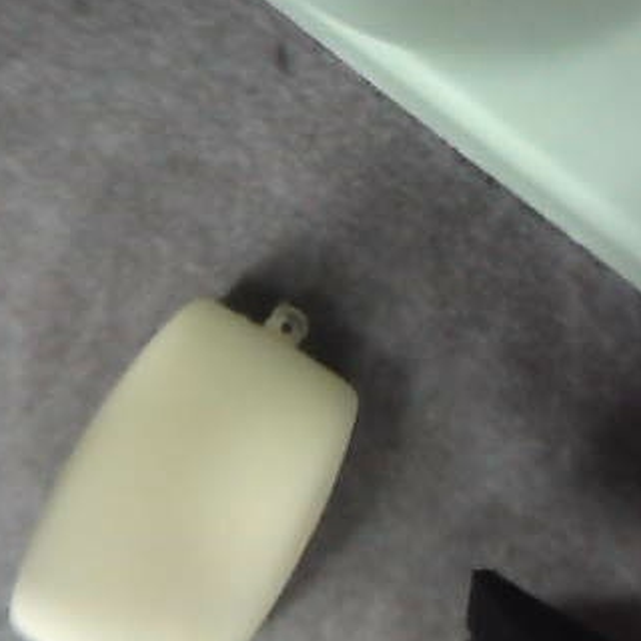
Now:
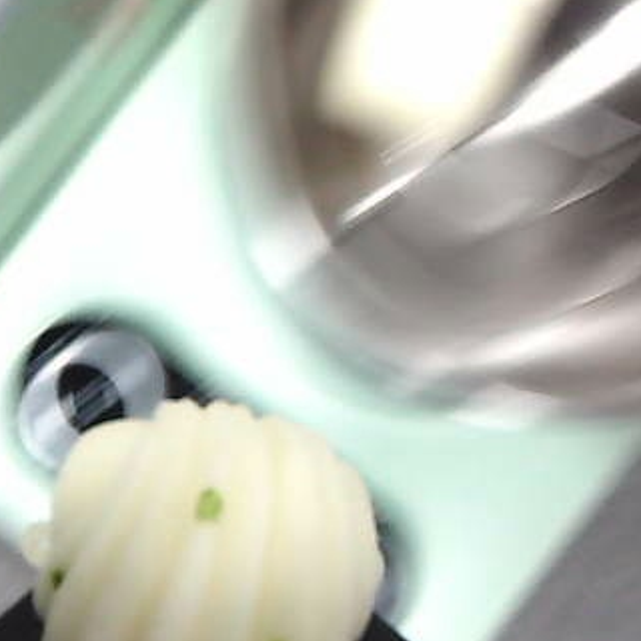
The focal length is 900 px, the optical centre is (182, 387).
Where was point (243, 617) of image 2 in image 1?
moved
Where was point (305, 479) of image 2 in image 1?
moved
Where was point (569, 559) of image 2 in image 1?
out of view
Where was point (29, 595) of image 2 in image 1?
on the gripper
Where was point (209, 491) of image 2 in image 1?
moved
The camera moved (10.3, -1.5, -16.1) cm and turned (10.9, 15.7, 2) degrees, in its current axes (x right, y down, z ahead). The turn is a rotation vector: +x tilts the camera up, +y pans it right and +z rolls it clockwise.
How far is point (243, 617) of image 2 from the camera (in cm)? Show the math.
Match in image 1: it moved, so can't triangulate
Depth by eye ≈ 9.2 cm
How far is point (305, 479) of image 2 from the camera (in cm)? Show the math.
Match in image 1: it moved, so can't triangulate
Depth by eye ≈ 10.5 cm
